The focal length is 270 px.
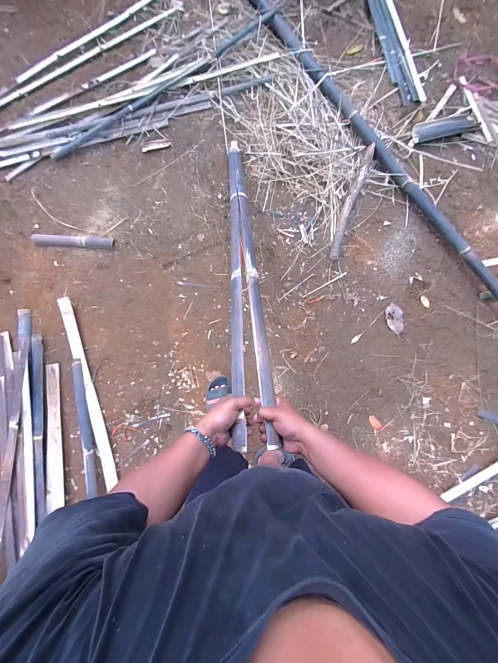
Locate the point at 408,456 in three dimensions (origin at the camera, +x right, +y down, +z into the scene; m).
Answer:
(0.739, 0.580, 1.237)

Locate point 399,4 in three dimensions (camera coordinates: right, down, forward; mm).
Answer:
(828, -1811, 1475)

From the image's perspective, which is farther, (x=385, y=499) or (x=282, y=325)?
(x=282, y=325)

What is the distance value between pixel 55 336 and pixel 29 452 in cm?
53.3

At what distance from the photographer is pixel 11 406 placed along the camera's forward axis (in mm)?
1207

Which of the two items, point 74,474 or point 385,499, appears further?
point 74,474

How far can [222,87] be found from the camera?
142.2cm

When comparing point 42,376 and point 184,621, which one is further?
point 42,376

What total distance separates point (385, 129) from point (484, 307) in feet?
3.40

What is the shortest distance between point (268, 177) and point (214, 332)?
843 mm

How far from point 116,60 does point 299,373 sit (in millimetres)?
1942

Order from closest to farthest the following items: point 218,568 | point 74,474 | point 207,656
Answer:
point 207,656 → point 218,568 → point 74,474

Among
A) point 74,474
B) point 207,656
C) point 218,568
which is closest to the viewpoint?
point 207,656

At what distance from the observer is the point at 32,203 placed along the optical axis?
4.424ft

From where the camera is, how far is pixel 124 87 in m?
1.42

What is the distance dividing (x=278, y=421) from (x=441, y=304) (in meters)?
1.24

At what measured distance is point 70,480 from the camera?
1.24 meters

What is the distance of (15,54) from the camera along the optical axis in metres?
1.43

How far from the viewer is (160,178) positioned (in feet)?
4.58

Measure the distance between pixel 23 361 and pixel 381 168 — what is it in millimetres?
1972

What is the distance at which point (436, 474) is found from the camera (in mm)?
1221

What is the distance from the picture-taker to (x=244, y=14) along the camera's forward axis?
1.43m

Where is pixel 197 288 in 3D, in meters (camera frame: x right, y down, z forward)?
(-0.259, -0.216, 1.349)
